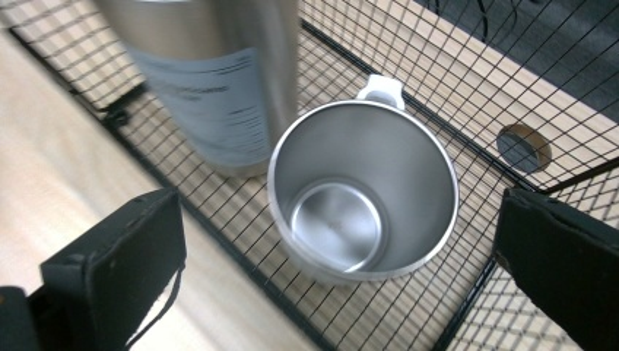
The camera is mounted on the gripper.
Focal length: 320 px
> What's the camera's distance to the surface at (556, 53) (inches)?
46.3
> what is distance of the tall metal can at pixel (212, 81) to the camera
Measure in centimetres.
13.5
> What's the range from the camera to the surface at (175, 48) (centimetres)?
11.6
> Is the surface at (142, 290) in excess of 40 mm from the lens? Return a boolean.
True
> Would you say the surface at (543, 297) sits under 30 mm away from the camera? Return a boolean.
False
